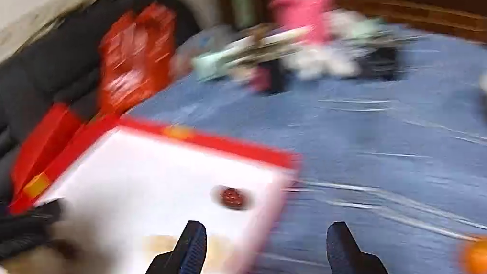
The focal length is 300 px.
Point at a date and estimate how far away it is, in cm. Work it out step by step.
Location: (232, 197)
Opposite edges: (218, 197), (249, 200)
Apparent span = √((249 - 218)² + (200 - 197)²) = 31 px
Physical span ≈ 2.6 cm
Distance = focal length · physical span / apparent span = 300 · 2.6 / 31 = 25.2 cm
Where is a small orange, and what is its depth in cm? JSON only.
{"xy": [482, 256], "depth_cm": 15.5}
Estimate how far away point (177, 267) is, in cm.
8.4
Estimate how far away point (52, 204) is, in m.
0.18
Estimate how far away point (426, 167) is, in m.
0.25
